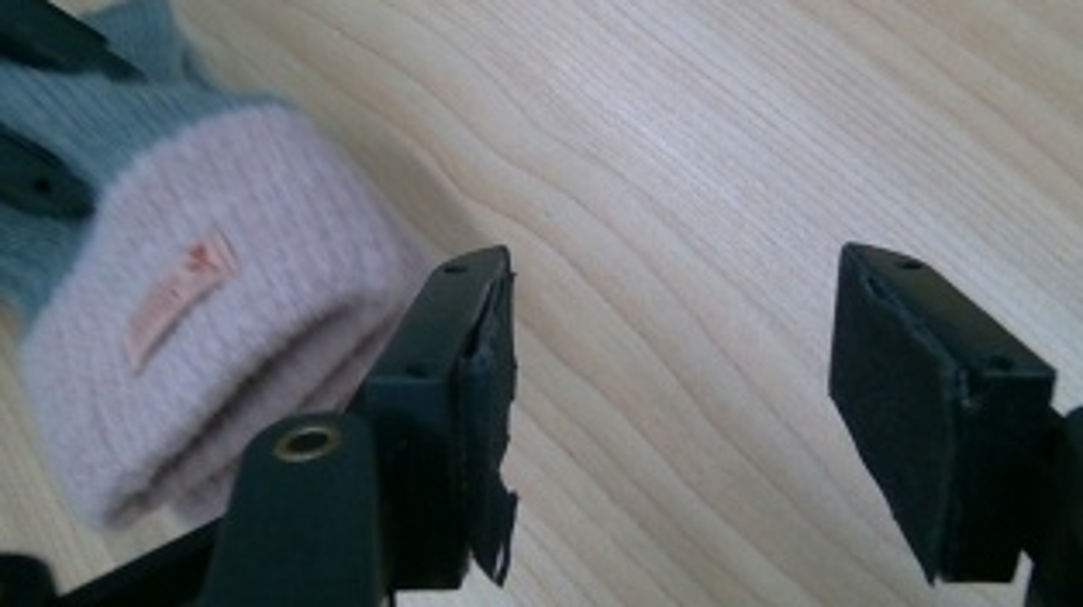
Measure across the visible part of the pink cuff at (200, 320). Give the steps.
Actual size ~ 8.3 cm
Opposite edges: (55, 467), (352, 169)
Size in pixels = sqrt((352 - 55)**2 + (467 - 169)**2) = 421 px
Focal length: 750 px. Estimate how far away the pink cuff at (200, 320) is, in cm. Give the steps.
Distance = focal length * actual size / size in pixels = 750 * 8.3 / 421 = 14.8 cm
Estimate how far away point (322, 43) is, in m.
0.23
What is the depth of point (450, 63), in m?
0.22
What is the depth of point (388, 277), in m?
0.16
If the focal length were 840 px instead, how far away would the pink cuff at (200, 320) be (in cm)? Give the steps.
Distance = focal length * actual size / size in pixels = 840 * 8.3 / 421 = 16.6 cm
